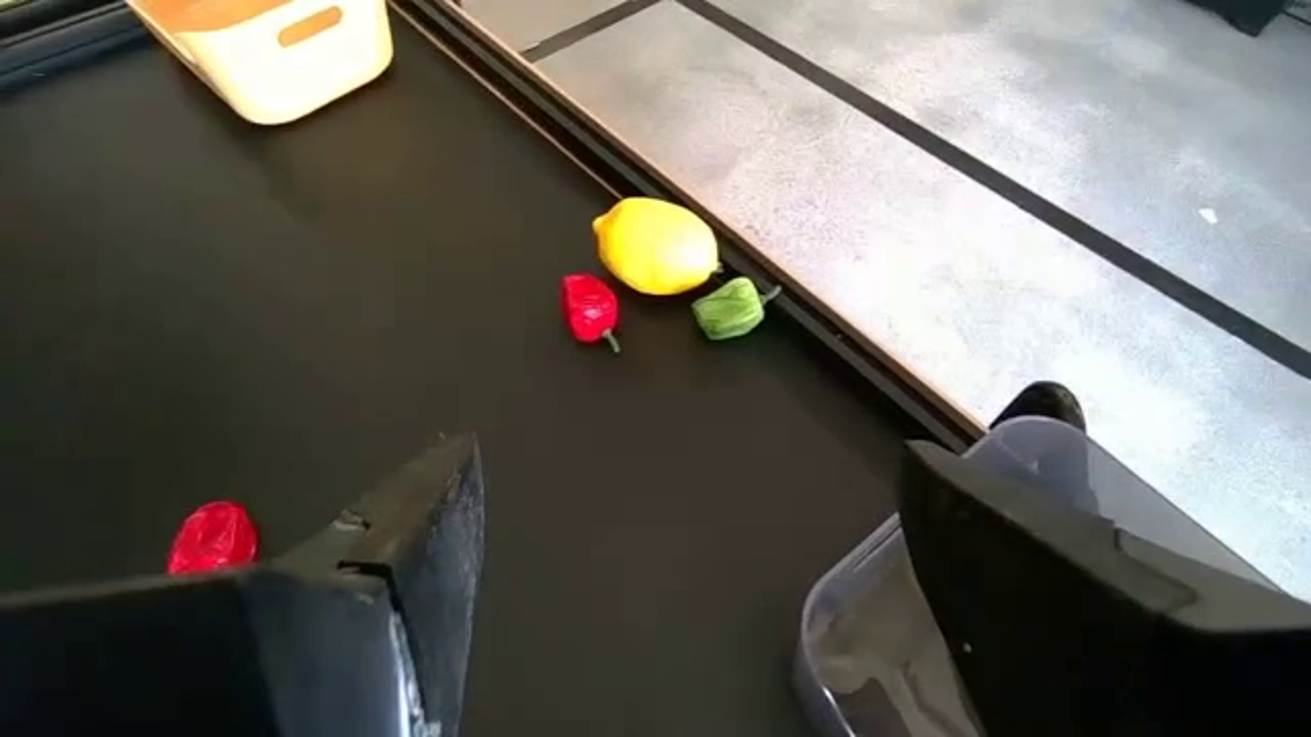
### How wide is the yellow lemon, for grasping purposes?
I'd put it at 62 mm.

### Tell me the distance from the viewpoint to the yellow lemon.
Around 355 mm.

